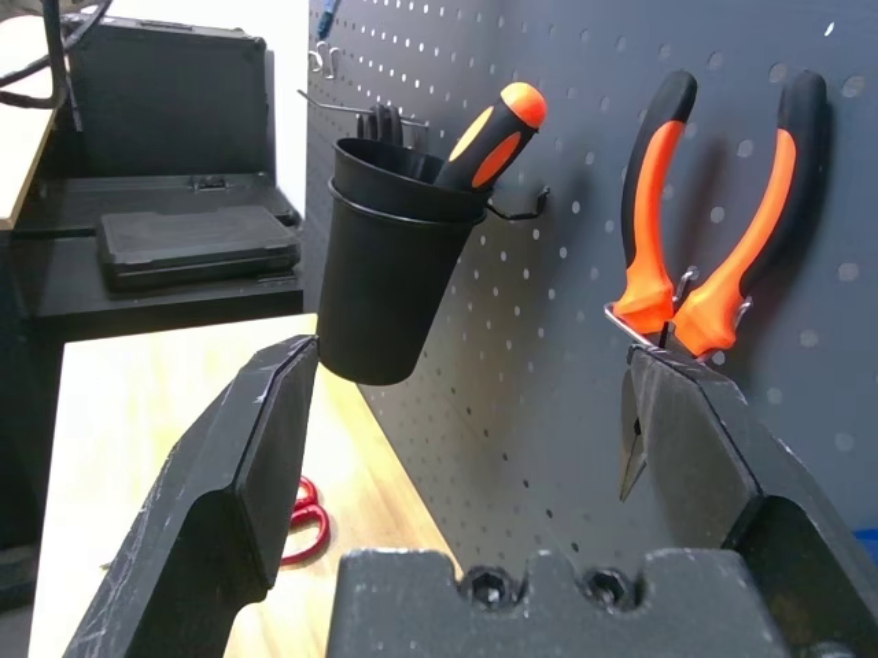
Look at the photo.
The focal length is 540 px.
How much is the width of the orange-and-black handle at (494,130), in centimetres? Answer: 2 centimetres
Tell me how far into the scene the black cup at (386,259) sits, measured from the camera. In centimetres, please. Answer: 26 centimetres
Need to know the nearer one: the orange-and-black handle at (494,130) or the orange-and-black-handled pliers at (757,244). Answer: the orange-and-black-handled pliers
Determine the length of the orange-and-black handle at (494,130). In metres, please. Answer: 0.05 metres
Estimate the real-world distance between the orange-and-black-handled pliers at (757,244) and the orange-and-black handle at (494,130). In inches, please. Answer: 4 inches
